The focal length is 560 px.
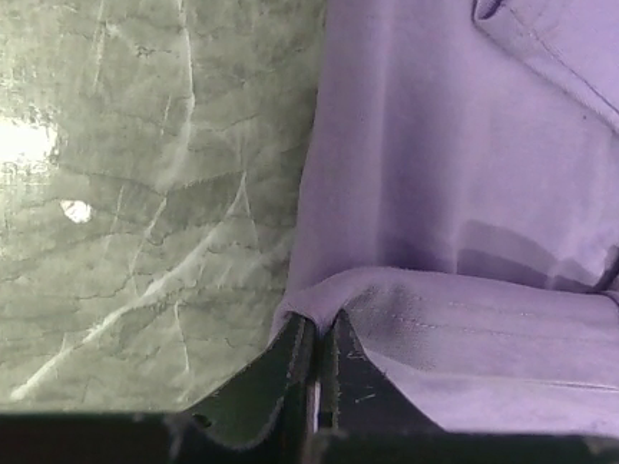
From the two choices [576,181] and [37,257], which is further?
[576,181]

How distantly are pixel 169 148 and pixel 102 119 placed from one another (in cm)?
1.7

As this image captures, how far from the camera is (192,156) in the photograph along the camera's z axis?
14.7 cm

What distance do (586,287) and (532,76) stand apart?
0.082 meters

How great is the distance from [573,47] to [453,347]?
0.089 meters

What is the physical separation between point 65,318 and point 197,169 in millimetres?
58

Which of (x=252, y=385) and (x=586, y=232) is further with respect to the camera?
(x=586, y=232)

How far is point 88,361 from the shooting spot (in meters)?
0.170

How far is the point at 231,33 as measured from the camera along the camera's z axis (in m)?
0.134

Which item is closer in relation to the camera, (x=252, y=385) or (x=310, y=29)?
(x=252, y=385)

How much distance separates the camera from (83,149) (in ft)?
0.457

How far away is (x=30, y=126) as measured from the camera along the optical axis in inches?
5.27

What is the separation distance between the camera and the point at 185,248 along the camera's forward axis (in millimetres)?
159

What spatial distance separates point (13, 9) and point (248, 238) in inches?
3.04

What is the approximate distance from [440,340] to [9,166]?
4.69 inches

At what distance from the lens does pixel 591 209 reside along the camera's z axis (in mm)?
177

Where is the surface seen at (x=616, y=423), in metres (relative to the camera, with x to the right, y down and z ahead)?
(0.112, 0.070, 0.193)

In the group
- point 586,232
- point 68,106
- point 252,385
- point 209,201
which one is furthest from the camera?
point 586,232

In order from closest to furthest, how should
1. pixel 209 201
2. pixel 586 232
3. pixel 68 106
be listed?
pixel 68 106 < pixel 209 201 < pixel 586 232

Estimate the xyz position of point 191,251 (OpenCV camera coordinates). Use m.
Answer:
(-0.033, 0.006, 0.161)

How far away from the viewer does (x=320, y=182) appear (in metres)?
0.154

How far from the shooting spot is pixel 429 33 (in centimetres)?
14.2

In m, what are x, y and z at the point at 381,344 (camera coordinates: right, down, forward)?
(0.020, 0.031, 0.153)
